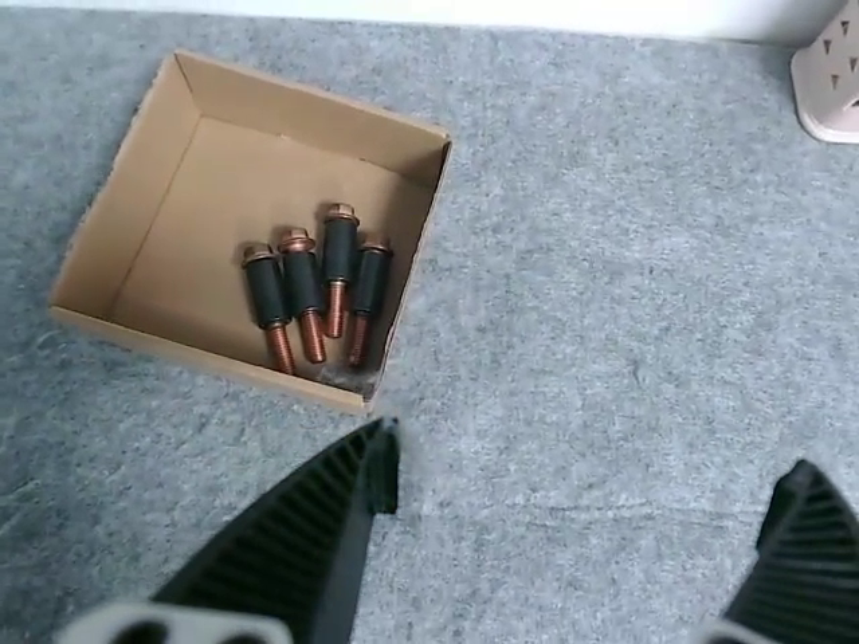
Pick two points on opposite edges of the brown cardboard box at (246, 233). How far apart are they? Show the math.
True span ≈ 15.4 cm
Endpoints: (206, 368), (292, 83)
Span in the image = √((292 − 206)² + (368 − 83)²) = 298 px
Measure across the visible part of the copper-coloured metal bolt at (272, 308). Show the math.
True span ≈ 1.7 cm
Endpoints: (256, 313), (287, 305)
Span in the image = √((287 − 256)² + (313 − 305)²) = 32 px
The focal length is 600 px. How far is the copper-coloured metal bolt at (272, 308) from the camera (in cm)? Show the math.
Distance = focal length × true span ÷ span in the image = 600 × 1.7 ÷ 32 = 31.9 cm
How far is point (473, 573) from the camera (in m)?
0.304
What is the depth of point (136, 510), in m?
0.299
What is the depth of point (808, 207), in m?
0.380
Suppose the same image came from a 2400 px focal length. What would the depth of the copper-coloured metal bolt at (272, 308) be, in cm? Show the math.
Distance = focal length × true span ÷ span in the image = 2400 × 1.7 ÷ 32 = 127.5 cm
